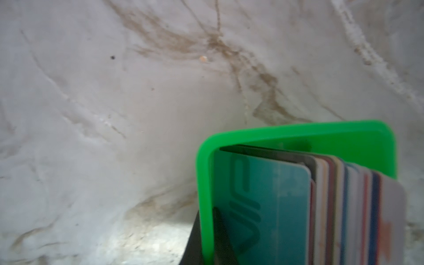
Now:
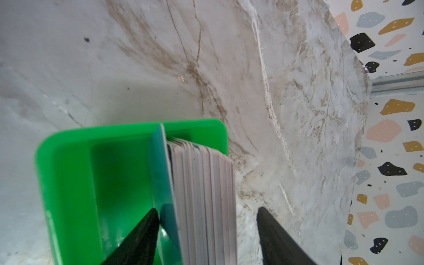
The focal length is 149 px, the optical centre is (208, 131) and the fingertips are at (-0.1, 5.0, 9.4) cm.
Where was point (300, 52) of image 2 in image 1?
out of view
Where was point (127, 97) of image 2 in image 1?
[154, 98]
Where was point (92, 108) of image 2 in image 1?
[127, 116]
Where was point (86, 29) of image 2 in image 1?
[109, 47]
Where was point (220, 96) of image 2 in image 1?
[262, 60]
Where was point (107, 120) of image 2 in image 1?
[141, 124]
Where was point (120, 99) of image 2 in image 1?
[148, 101]
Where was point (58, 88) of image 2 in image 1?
[101, 106]
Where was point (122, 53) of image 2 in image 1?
[141, 57]
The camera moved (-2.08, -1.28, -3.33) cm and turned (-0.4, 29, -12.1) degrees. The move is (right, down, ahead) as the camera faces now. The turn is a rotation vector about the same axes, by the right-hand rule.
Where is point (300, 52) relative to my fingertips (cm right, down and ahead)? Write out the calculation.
Same point in image 1: out of view, so can't triangulate
Depth by eye ≈ 21.2 cm
Right of the camera ≈ 13.0 cm
Down from the camera ≈ -10.5 cm
Offset = (right, down, depth) − fingertips = (13.0, -10.5, 21.2) − (-0.1, 5.0, 9.4) = (13.1, -15.5, 11.8) cm
Would closing now pinch that exact spot? no
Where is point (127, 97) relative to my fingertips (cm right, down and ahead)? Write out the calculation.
Same point in image 1: (154, 98)
Lens distortion: small
Without the rotation = (154, 98) rotated by (0.4, -29, 12.1) degrees = (52, 58)
Shift in x = 52 − 127 = -75 px
Pixels from centre = 52 − 208 = -156 px
Depth = (focal length × move right − pixels from centre × move ahead) ÷ shift = (149 × (-2.08) − (-156) × (-3.33)) ÷ (-75) = (-309.92 − 519.48) ÷ (-75) = -829.4 ÷ (-75) = 11.1 cm
Right of the camera ≈ -6.0 cm
Down from the camera ≈ -2.3 cm
Offset = (right, down, depth) − fingertips = (-6.0, -2.3, 11.1) − (-0.1, 5.0, 9.4) = (-5.9, -7.3, 1.7) cm
Would closing now pinch that exact spot? no
